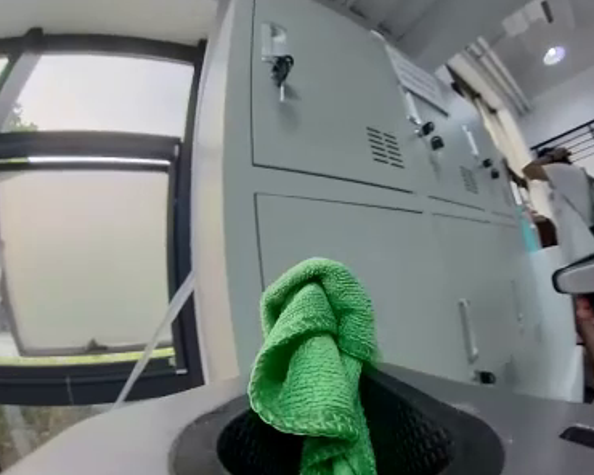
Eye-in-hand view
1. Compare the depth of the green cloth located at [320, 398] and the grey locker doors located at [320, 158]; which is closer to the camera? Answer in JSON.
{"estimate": "green cloth"}
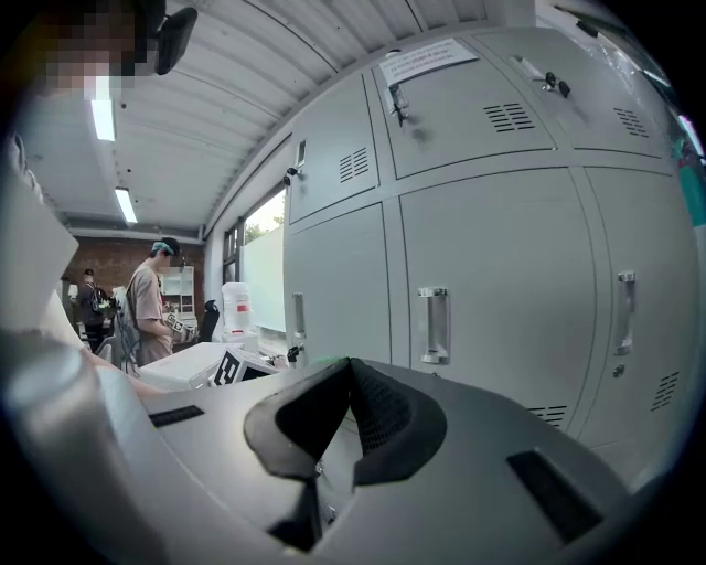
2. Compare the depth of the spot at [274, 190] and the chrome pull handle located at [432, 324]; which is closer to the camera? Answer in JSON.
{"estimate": "chrome pull handle located at [432, 324]"}
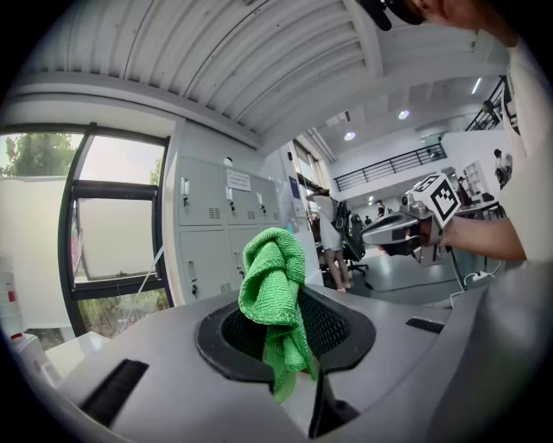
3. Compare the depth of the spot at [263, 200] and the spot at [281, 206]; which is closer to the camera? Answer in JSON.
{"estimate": "spot at [263, 200]"}
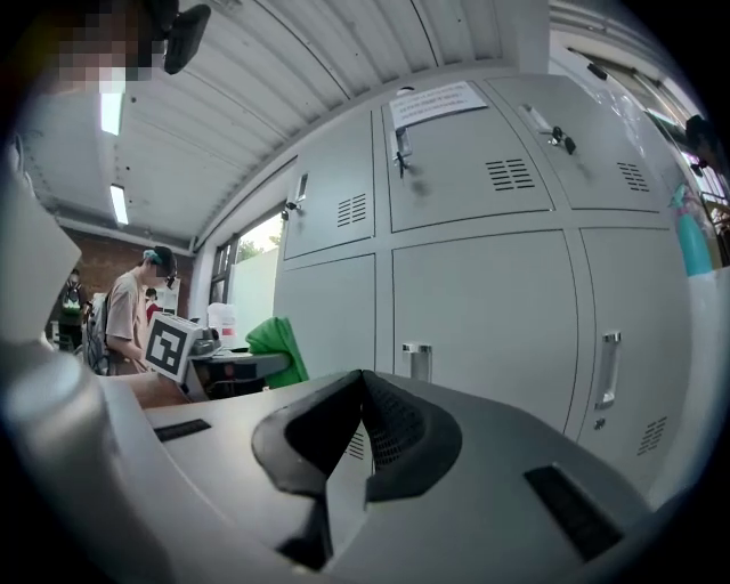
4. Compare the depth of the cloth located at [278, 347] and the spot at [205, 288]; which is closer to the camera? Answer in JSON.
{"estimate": "cloth located at [278, 347]"}
